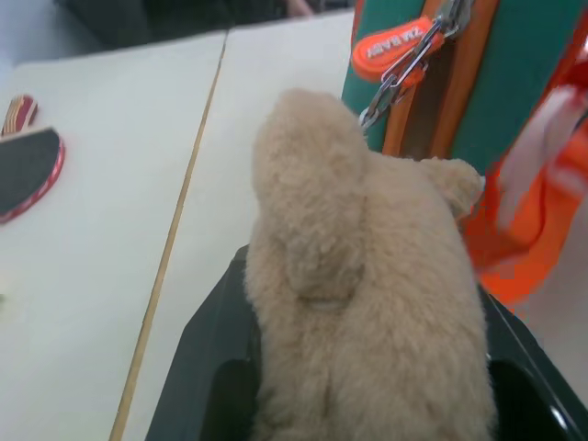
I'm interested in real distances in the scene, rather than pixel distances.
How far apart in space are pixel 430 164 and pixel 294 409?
60 mm

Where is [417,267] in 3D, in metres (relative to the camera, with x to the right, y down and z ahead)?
(0.019, 0.007, 0.057)

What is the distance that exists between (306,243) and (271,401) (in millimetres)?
27

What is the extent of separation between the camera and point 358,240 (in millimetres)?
61

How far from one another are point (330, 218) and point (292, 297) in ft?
0.050

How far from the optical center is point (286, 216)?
0.061 metres

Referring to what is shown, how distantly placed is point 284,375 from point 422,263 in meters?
0.029

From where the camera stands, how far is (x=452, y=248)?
61 mm

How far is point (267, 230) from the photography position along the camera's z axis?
2.57 inches

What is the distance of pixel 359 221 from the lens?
6.2 cm

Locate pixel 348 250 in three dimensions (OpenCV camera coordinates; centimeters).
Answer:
(0.9, 0.5, 6.0)

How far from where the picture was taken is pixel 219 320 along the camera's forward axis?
0.063 meters

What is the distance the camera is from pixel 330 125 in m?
0.067

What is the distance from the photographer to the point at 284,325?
0.061 m

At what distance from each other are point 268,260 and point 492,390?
0.043 meters

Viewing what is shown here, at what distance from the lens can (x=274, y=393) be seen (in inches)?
2.37

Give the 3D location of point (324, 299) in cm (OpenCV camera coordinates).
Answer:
(0.5, 1.3, 6.2)

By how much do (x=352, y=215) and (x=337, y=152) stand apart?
1.2 cm
